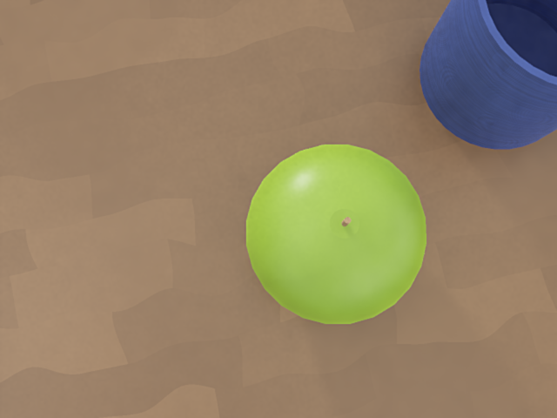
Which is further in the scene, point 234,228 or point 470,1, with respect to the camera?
point 234,228

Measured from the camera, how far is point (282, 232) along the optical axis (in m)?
0.229

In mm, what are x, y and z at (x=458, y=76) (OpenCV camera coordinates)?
(83, -61, 261)

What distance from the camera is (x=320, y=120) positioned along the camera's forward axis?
12.09 inches

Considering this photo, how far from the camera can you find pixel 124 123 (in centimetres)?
30.7

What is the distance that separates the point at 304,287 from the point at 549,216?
0.503 ft

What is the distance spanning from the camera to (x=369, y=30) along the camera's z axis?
12.39 inches

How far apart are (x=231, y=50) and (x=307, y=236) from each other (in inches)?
5.43

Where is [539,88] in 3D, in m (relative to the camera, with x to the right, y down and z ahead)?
(0.103, -0.048, 0.224)

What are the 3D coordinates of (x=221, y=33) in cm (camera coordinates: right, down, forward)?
(-3.2, -9.8, 31.4)

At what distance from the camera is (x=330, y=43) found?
31.4cm

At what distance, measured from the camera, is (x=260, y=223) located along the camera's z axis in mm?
238

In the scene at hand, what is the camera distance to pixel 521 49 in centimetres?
30.9

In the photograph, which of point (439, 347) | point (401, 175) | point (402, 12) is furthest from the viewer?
point (402, 12)

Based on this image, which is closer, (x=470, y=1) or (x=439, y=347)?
(x=470, y=1)

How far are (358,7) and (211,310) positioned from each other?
0.185 meters

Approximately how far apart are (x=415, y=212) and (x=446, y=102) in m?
0.080

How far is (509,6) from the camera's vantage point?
313 millimetres

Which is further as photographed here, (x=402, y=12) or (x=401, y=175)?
(x=402, y=12)

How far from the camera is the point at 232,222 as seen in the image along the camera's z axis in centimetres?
29.9

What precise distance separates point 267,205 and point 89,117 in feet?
0.426

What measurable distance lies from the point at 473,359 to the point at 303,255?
0.124 meters

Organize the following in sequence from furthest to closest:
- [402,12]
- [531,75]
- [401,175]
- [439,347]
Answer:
1. [402,12]
2. [439,347]
3. [401,175]
4. [531,75]
